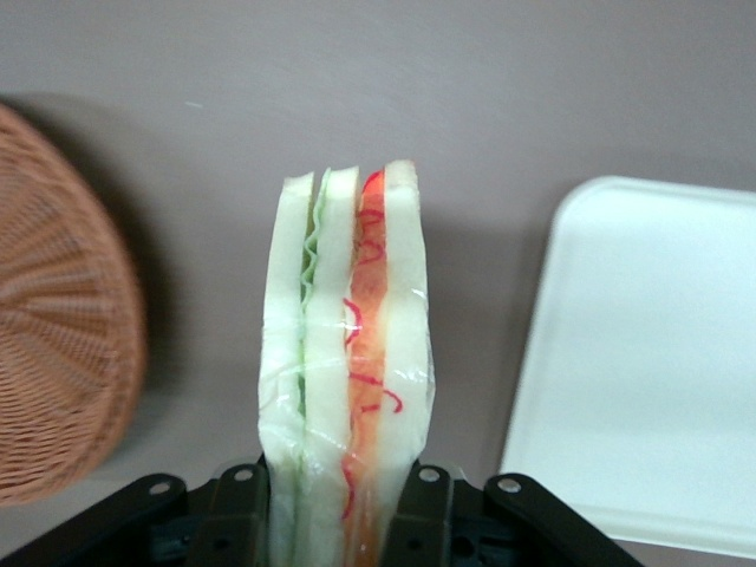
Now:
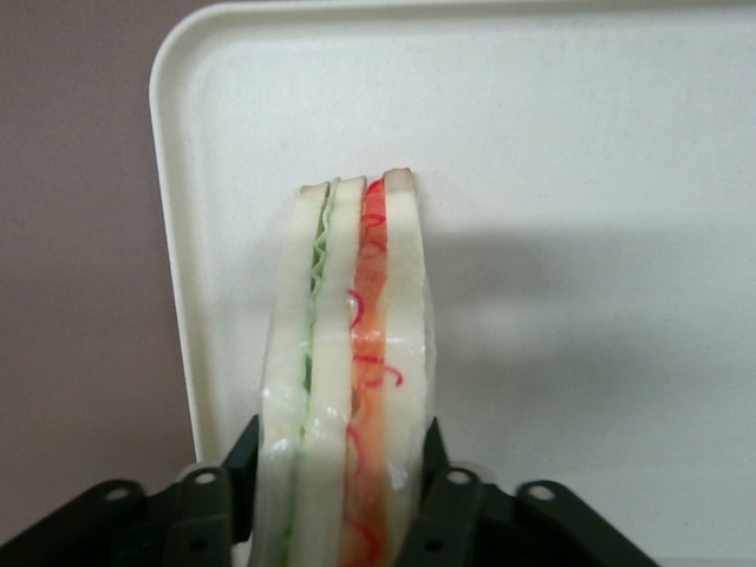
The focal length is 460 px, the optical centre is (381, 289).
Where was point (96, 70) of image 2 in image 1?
[516, 190]
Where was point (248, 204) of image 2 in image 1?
[586, 283]
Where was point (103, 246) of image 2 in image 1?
[483, 292]
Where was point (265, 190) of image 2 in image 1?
[599, 276]
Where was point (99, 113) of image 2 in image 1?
[509, 215]
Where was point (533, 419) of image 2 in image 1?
[719, 434]
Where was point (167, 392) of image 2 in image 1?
[492, 385]
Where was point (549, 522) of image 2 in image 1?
on the gripper
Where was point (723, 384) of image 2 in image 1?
out of view
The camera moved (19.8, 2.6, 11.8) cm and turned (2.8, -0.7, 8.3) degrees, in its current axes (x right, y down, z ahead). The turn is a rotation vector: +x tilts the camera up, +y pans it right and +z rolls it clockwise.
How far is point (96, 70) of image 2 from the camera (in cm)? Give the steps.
Match in image 1: (516, 190)
Lens distortion: small
With the camera's turn undone = (516, 190) rotated by (-2.8, 0.7, -8.3) degrees = (507, 194)
Disparity in x = 507 - 96 = 411 px
Pixels from centre = 507 - 381 = 126 px
Depth = (focal length * move right - pixels from centre * move ahead) / disparity = (460 * 19.8 - 126 * 11.8) / 411 = (9108 - 1486.8) / 411 = 7621.2 / 411 = 18.5 cm
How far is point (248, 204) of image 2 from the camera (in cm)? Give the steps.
Match in image 1: (586, 283)
Lens distortion: small
With the camera's turn undone = (586, 283) rotated by (-2.8, 0.7, -8.3) degrees = (591, 275)
Disparity in x = 591 - 248 = 343 px
Pixels from centre = 591 - 381 = 210 px
Depth = (focal length * move right - pixels from centre * move ahead) / disparity = (460 * 19.8 - 210 * 11.8) / 343 = (9108 - 2478) / 343 = 6630 / 343 = 19.3 cm
